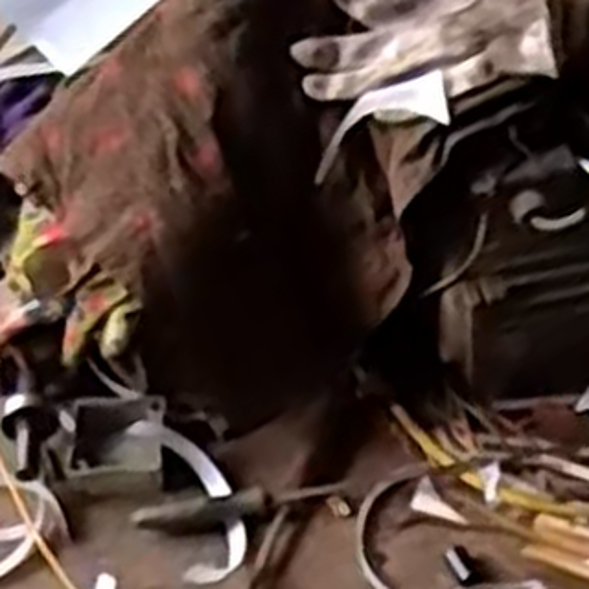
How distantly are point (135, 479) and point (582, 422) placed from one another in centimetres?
34.5

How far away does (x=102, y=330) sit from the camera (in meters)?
1.021

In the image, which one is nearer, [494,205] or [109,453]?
[494,205]

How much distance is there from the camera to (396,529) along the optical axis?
41.19 inches

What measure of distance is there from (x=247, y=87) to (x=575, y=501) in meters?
0.388

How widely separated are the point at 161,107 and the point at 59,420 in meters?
0.273

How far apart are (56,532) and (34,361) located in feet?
0.428

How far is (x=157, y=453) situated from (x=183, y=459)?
2.0 cm

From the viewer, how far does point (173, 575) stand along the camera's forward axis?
3.417 feet

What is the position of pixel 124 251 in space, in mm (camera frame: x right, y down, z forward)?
(-117, -30, 965)

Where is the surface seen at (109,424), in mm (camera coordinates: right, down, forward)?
(-143, 100, 1103)

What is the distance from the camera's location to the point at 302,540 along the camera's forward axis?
1046 millimetres

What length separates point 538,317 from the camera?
3.412 ft

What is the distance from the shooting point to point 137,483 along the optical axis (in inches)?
42.44

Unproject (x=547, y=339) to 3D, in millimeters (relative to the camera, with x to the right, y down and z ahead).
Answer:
(193, 34, 1053)

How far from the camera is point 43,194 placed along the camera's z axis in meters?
1.022

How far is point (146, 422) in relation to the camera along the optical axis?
3.533ft

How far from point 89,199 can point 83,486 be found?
23.1 centimetres

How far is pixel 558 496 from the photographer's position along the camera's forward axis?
1036 mm
